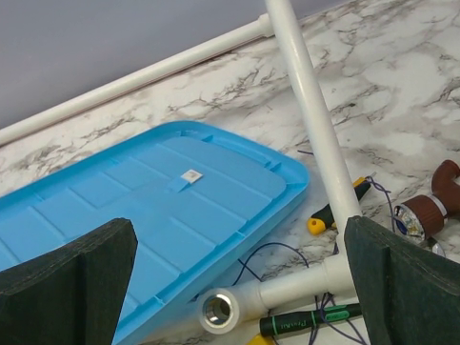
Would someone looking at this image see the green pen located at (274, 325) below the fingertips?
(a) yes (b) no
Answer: (a) yes
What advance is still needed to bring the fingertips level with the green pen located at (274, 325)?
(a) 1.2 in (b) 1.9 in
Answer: (a) 1.2 in
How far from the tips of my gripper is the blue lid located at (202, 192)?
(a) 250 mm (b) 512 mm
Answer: (a) 250 mm
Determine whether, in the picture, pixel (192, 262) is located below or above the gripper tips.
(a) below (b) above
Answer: (a) below
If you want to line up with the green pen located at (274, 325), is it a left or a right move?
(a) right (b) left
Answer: (a) right
